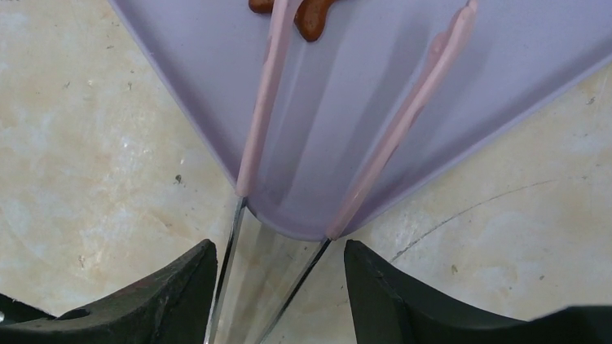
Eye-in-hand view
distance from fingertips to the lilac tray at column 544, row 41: 0.146 m
